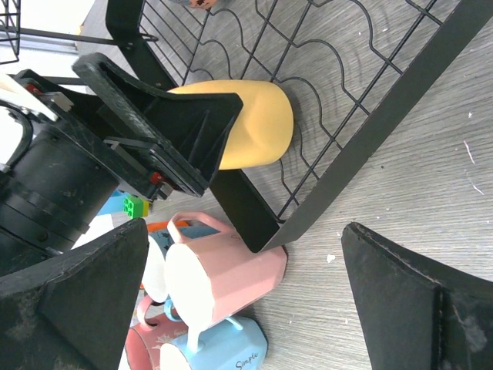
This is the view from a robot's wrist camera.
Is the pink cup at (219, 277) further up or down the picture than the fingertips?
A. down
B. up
A
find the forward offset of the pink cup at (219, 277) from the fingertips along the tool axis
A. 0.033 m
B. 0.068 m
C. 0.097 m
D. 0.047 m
D
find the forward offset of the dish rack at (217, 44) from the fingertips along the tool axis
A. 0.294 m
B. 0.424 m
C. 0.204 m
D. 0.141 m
A
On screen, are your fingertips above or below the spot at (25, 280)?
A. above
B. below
A
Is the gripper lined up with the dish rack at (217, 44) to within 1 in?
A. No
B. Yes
A
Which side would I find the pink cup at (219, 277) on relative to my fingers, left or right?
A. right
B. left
B
